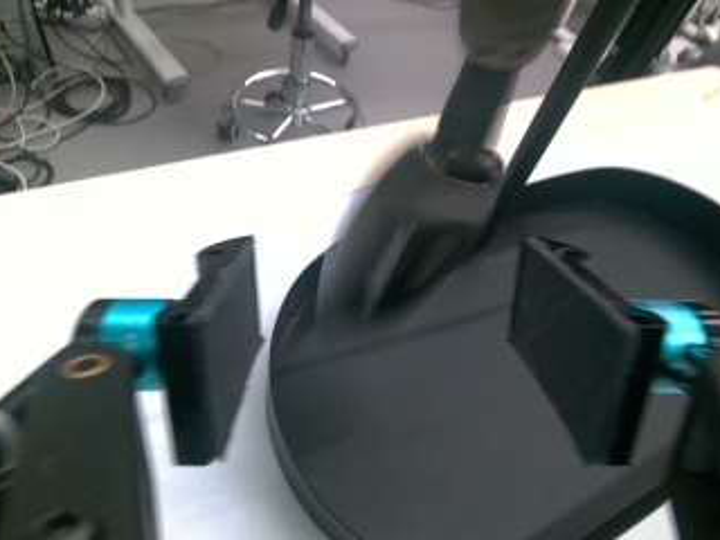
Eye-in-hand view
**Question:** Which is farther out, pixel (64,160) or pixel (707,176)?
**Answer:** Pixel (64,160).

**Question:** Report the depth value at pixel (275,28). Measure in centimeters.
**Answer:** Approx. 88.1 cm.

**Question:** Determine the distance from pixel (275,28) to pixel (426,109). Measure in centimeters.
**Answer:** Approx. 70.8 cm.

